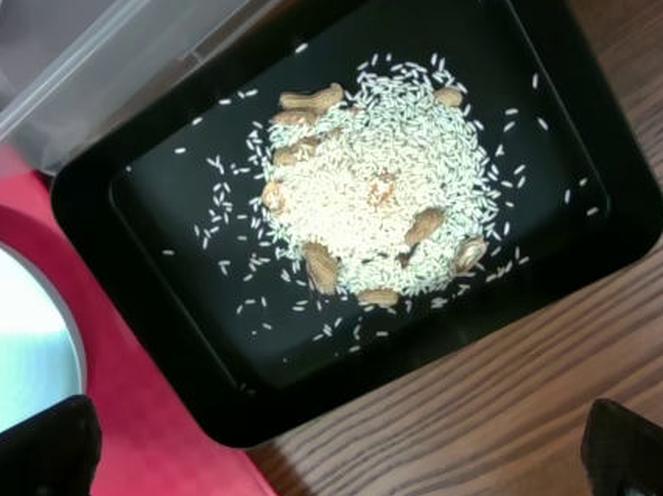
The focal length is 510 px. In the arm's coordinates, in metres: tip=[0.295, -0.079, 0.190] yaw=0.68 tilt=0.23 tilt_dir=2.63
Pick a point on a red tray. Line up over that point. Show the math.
Red tray: at (170, 473)
Spot straight below the gripper: (373, 227)
Gap right in the picture ~ -0.136 m
Gap up in the picture ~ -0.177 m
Picture right, in the arm's axes = (cos(yaw), sin(yaw)) = (cos(0.68), sin(0.68)) = (0.778, 0.629)
Picture up, in the arm's axes = (-sin(yaw), cos(yaw)) = (-0.629, 0.778)
Move = gap right * picture right + gap up * picture up = -0.136 * (0.778, 0.629) + (-0.177) * (-0.629, 0.778) = (0.006, -0.223) m
New position = tip + move = (0.295, -0.079) + (0.006, -0.223) = (0.301, -0.302) m
Length of the move = sqrt(0.006**2 + (-0.223)**2) = 0.223 m
Lined up already (within 0.02 m)? 0.223 >= 0.02, so no
